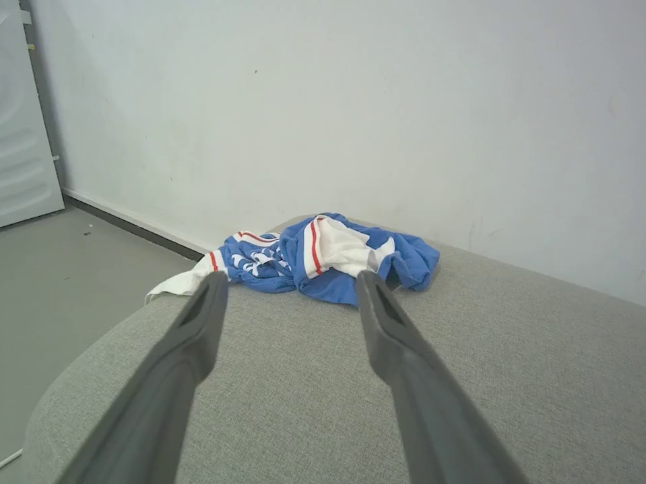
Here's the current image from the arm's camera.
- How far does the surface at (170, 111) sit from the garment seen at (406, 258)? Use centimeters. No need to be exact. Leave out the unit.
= 82
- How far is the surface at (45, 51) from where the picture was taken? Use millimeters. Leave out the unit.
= 1062
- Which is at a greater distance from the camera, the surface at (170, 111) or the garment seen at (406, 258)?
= surface at (170, 111)
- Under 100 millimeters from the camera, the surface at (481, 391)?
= Nope
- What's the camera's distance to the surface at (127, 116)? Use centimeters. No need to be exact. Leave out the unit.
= 99
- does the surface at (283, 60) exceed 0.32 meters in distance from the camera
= Yep
